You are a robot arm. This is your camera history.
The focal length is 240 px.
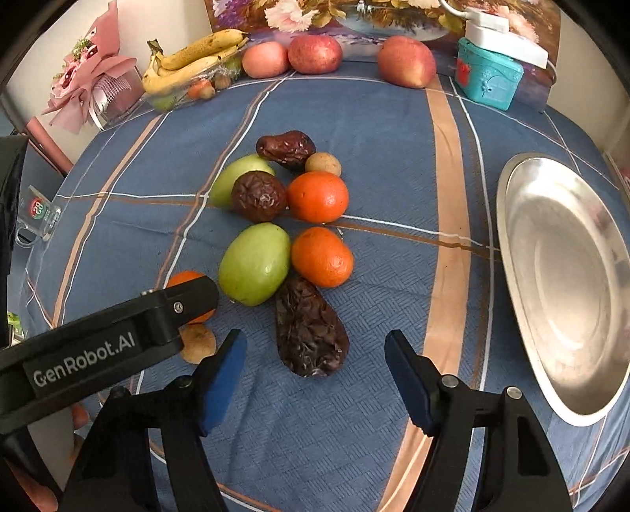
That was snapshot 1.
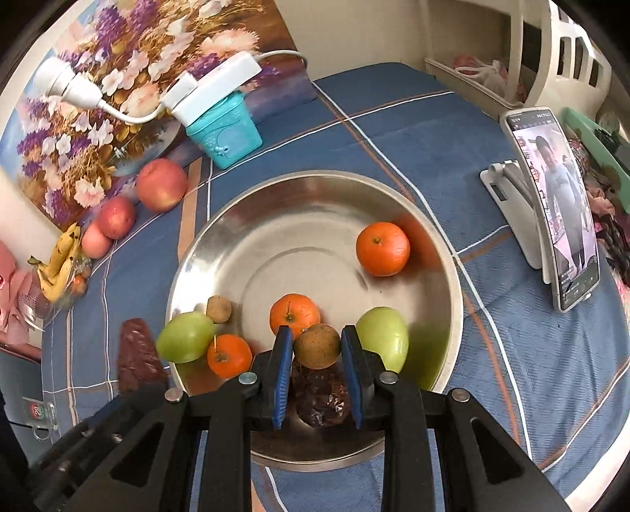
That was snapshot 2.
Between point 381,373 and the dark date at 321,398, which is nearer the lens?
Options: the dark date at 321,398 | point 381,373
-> point 381,373
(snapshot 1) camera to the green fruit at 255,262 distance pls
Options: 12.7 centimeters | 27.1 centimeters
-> 12.7 centimeters
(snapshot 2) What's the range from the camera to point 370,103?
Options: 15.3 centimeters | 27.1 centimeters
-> 27.1 centimeters
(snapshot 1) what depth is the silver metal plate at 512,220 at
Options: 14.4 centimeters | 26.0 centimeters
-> 14.4 centimeters
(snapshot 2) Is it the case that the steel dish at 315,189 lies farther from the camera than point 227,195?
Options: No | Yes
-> No
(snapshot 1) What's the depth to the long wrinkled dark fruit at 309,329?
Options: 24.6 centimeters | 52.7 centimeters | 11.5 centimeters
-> 11.5 centimeters
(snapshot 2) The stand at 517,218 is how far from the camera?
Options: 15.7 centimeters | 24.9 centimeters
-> 15.7 centimeters
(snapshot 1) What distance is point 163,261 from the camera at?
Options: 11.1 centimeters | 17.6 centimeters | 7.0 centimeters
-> 17.6 centimeters
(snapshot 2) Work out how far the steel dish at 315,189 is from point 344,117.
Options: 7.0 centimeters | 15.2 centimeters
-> 15.2 centimeters
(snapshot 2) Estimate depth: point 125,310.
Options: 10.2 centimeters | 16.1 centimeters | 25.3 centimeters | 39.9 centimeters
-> 25.3 centimeters
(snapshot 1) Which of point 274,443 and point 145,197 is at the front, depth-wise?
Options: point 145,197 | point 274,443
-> point 274,443
